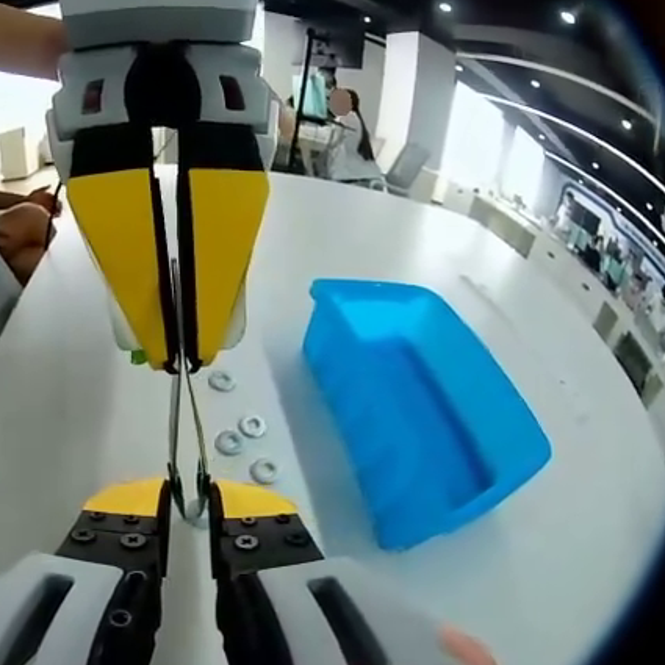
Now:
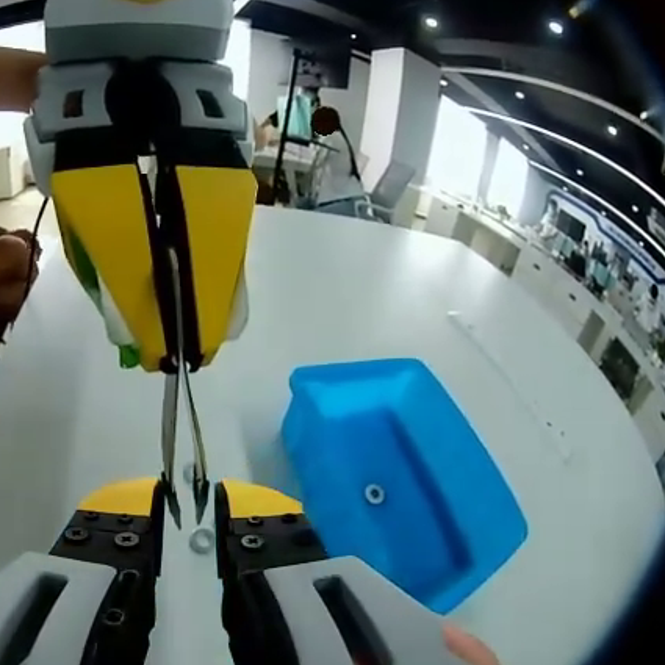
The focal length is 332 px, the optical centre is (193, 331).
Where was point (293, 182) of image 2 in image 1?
[308, 160]
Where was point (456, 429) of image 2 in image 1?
[472, 353]
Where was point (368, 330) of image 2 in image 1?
[383, 278]
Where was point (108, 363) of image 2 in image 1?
hidden
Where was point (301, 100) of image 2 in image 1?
[316, 80]
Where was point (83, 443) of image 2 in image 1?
[109, 355]
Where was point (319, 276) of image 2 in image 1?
[335, 231]
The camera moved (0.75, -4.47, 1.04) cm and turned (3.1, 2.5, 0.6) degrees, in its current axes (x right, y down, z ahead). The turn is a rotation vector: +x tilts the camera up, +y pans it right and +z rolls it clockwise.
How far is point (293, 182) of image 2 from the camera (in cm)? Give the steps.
Same point in image 1: (308, 160)
Lens distortion: too large to triangulate
Depth ≈ 206.6 cm
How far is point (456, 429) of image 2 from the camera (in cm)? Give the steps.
Same point in image 1: (472, 353)
Lens distortion: too large to triangulate
Depth ≈ 16.8 cm
